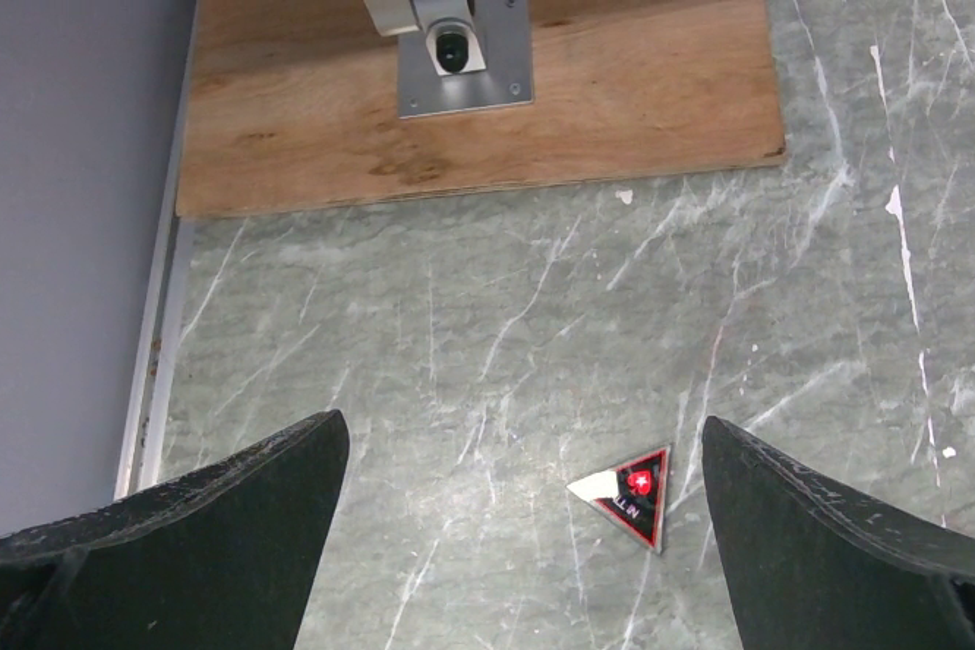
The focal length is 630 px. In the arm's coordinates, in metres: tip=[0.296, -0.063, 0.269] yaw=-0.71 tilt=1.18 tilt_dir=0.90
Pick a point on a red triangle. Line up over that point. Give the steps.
Red triangle: pixel (636, 494)
Going straight down, the gripper lands at: (573, 501)
Error right in the picture ≈ 0.038 m
Error up in the picture ≈ 0.004 m
Picture right, in the arm's axes = (cos(yaw), sin(yaw)) = (cos(-0.71), sin(-0.71)) = (0.758, -0.652)
Picture up, in the arm's axes = (-sin(yaw), cos(yaw)) = (0.652, 0.758)
Move = error right × picture right + error up × picture up = 0.038 × (0.758, -0.652) + 0.004 × (0.652, 0.758) = (0.031, -0.022) m
Goal = tip + move = (0.296, -0.063) + (0.031, -0.022) = (0.327, -0.085) m
Distance to move = √(0.031² + (-0.022)²) = 0.038 m
Lined up to begin with (within 0.02 m)? 0.038 ≥ 0.02, so no
